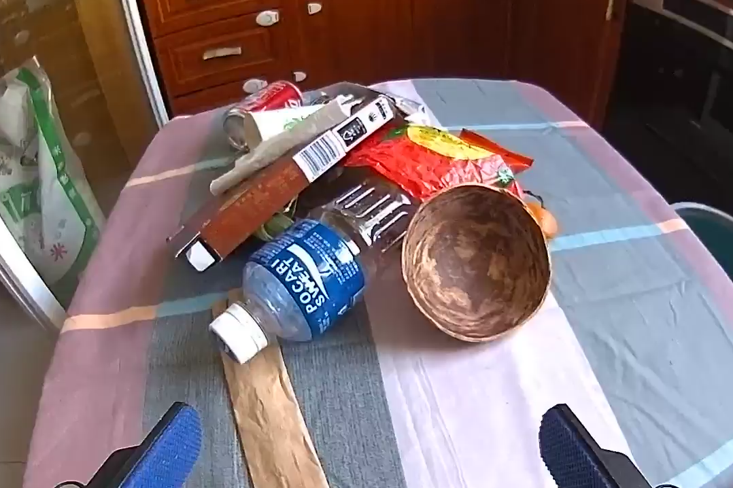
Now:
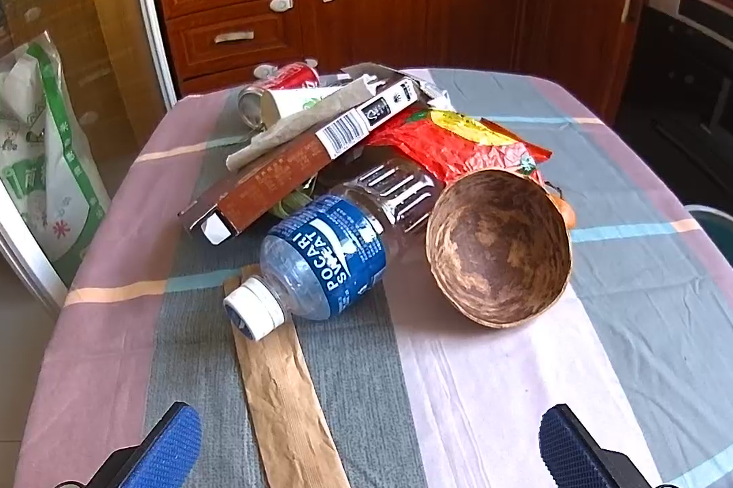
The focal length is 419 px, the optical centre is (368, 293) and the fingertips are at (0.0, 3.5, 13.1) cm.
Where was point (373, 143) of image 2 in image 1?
[350, 163]
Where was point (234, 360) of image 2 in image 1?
[223, 382]
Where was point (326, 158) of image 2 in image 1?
[304, 181]
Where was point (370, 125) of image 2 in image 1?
[346, 146]
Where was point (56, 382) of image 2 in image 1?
[56, 407]
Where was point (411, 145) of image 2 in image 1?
[386, 164]
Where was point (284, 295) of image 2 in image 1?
[266, 320]
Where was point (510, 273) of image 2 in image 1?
[490, 286]
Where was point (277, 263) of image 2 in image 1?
[258, 288]
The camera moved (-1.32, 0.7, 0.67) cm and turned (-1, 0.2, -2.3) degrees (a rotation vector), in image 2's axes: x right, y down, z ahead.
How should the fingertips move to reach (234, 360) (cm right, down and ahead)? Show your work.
Same point in image 1: (223, 382)
Lens distortion: too large to triangulate
Estimated depth: about 24.1 cm
Right of the camera: about -8.0 cm
Down from the camera: about 4.0 cm
From the fingertips = (right, down, depth) - fingertips = (-8.0, 4.0, 24.1) - (0.0, 3.5, 13.1) = (-8.0, 0.5, 11.0) cm
Would closing now pinch that exact spot? no
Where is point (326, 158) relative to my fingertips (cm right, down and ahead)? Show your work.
Same point in image 1: (304, 181)
Lens distortion: small
Without the rotation = (304, 181) rotated by (1, -0.2, 2.3) degrees = (307, 171)
Disparity in x = 307 - 326 = -19 px
Pixels from centre = 307 - 368 = -61 px
Depth = (focal length * move right - pixels from centre * move ahead) / disparity = (419 * (-1.32) - (-61) * 0.67) / (-19) = (-553.08 - (-40.87)) / (-19) = -512.21 / (-19) = 27.0 cm
Right of the camera: about -2.8 cm
Down from the camera: about -9.1 cm
From the fingertips = (right, down, depth) - fingertips = (-2.8, -9.1, 27.0) - (0.0, 3.5, 13.1) = (-2.8, -12.6, 13.9) cm
Would closing now pinch that exact spot? no
